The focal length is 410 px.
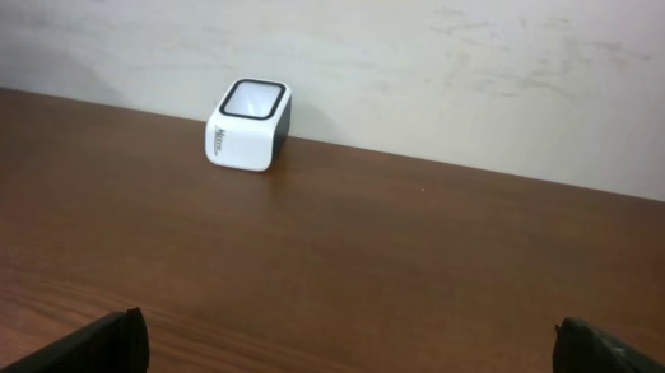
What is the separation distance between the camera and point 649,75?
50.2 cm

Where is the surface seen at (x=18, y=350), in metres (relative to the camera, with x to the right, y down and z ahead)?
(-0.216, 0.113, 0.286)

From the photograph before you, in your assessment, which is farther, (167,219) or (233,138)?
(233,138)

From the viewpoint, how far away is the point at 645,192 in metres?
0.572

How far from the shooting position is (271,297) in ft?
1.152

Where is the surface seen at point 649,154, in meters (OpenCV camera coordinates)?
(0.429, -0.043, 0.546)

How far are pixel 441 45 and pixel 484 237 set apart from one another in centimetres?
26.2

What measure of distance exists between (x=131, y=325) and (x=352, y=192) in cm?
43.3

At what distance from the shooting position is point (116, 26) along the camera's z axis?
2.163ft

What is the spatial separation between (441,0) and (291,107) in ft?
0.822

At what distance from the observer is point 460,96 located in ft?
1.877

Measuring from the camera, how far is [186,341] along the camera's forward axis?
0.303 metres

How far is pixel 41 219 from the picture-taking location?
42.0 centimetres

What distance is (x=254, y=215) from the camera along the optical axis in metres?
0.459

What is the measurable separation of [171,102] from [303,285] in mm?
469

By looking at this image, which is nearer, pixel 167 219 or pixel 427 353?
pixel 427 353

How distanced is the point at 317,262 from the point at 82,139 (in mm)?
424

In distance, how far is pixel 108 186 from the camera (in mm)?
489

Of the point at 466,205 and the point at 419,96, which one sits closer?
the point at 466,205

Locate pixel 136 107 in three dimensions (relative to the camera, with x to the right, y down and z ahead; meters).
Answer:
(-0.337, -0.136, 0.718)

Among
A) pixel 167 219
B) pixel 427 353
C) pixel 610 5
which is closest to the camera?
pixel 427 353

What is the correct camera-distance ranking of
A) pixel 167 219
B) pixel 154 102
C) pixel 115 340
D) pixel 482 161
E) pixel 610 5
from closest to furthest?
pixel 115 340 < pixel 167 219 < pixel 610 5 < pixel 482 161 < pixel 154 102

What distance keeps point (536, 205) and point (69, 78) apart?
2.557ft
